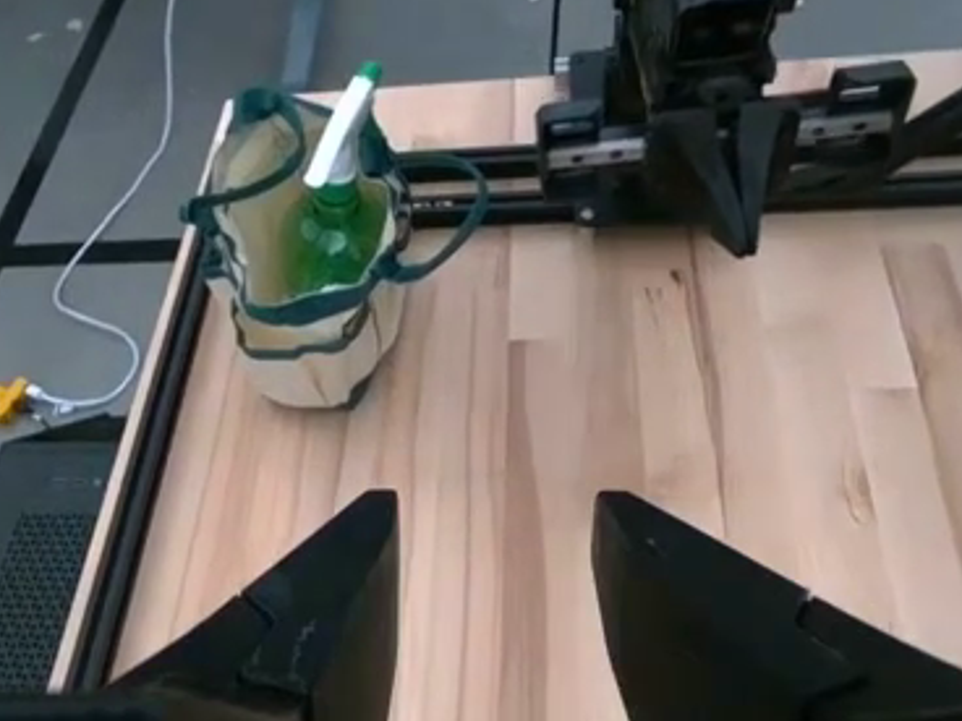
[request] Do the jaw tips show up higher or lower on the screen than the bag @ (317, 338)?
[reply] Lower
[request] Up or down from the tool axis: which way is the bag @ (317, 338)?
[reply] Down
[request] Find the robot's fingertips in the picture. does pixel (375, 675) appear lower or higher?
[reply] Lower
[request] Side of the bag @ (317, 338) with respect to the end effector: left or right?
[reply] Left
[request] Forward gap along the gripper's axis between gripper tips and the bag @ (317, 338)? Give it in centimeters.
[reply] 40.8 cm
